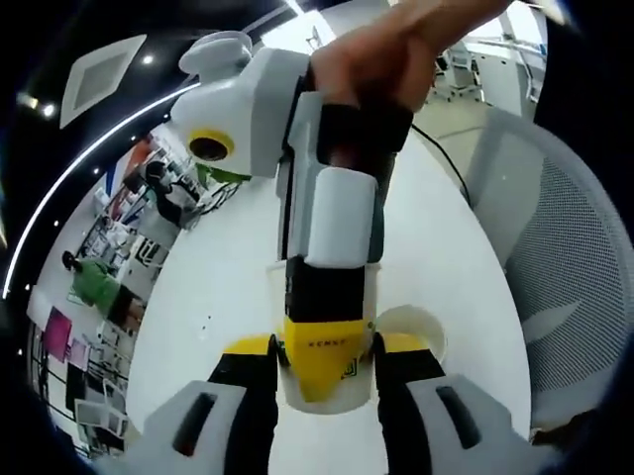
Less than 5 cm from the camera: is that where the white paper cup at (349, 398) is? Answer yes or no.
no
Less than 20 cm from the camera: is that where the white table at (228, 277) is? Answer yes or no.
no
Less than 100 cm from the camera: is that where pixel (193, 278) is? Answer yes or no.
yes
Less than 20 cm from the camera: is that where pixel (313, 190) is? Answer yes or no.
yes
Less than 4 cm from the camera: is that where pixel (236, 358) is? Answer yes or no.
no
Less than 40 cm from the camera: is that where pixel (395, 296) is? Answer yes or no.
yes
Guess how far pixel (252, 142) is from the lens. Answer in a sentence.
In camera coordinates, pixel (252, 142) has a depth of 9.7 cm.
Depth to pixel (418, 348), please. Answer in a sentence.
Pixel (418, 348) appears at a camera distance of 8.3 cm.
